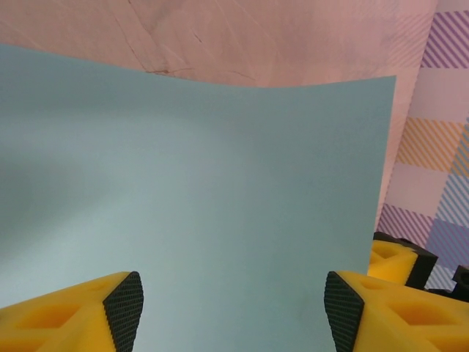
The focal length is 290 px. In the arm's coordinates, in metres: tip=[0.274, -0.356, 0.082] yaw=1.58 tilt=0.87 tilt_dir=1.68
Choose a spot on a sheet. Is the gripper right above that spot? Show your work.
Sheet: at (205, 184)
Going straight down, the gripper lands at: (127, 223)
Offset right in the picture ≈ 0.048 m
Offset up in the picture ≈ 0.005 m
Picture right, in the arm's axes = (cos(yaw), sin(yaw)) = (cos(1.58), sin(1.58)) = (-0.009, 1.000)
Picture up, in the arm's axes = (-sin(yaw), cos(yaw)) = (-1.000, -0.009)
Move = offset right × picture right + offset up × picture up = 0.048 × (-0.009, 1.000) + 0.005 × (-1.000, -0.009) = (-0.005, 0.048) m
Goal = tip + move = (0.274, -0.356) + (-0.005, 0.048) = (0.269, -0.308) m
Distance to move = √((-0.005)² + 0.048²) = 0.048 m
Lined up (within 0.02 m)? 0.048 ≥ 0.02, so no
